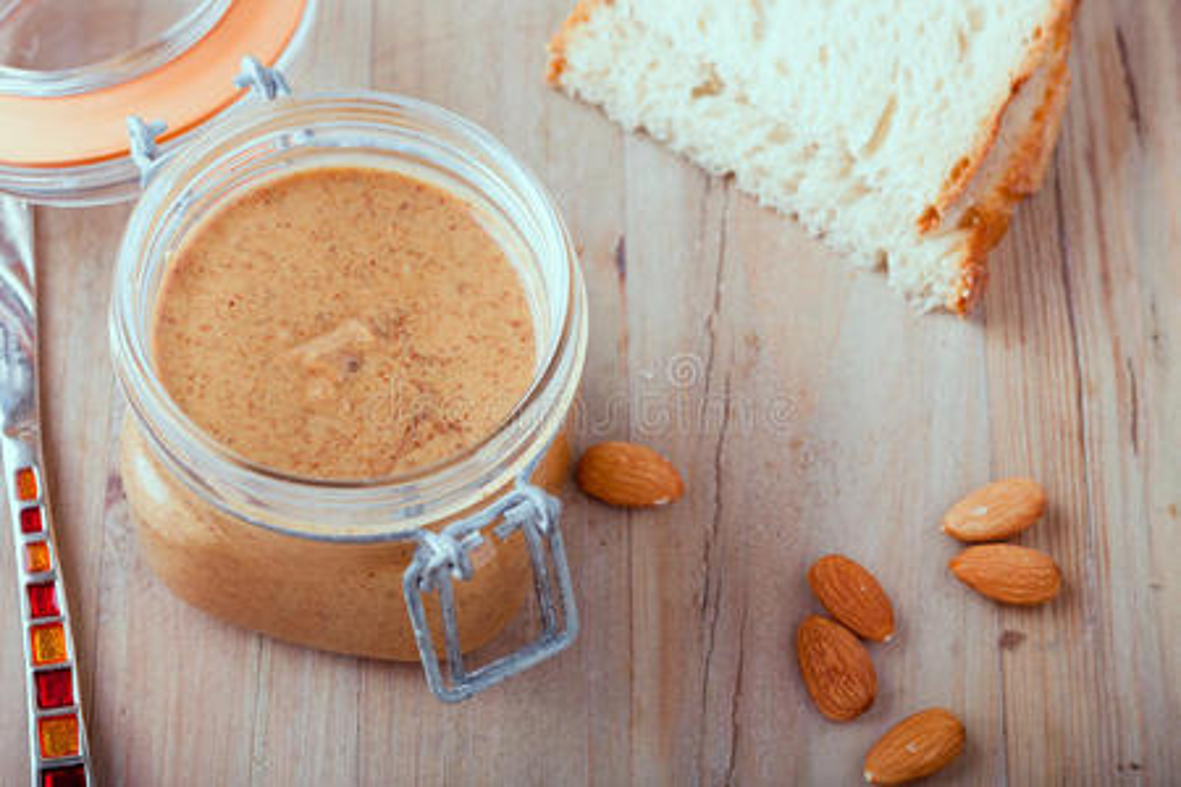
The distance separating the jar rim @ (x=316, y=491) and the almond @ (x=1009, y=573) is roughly 16.1 cm.
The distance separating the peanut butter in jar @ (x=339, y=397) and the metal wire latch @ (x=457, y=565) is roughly 4.0 cm.
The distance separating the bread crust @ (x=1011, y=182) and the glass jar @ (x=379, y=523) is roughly 18.2 cm.
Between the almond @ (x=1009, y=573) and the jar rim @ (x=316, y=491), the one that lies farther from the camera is the almond.
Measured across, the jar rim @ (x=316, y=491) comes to 8.3 cm.
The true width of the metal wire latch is 3.2 cm.
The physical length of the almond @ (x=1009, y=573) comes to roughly 2.4 cm.
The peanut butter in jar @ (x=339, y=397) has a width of 8.8 cm.
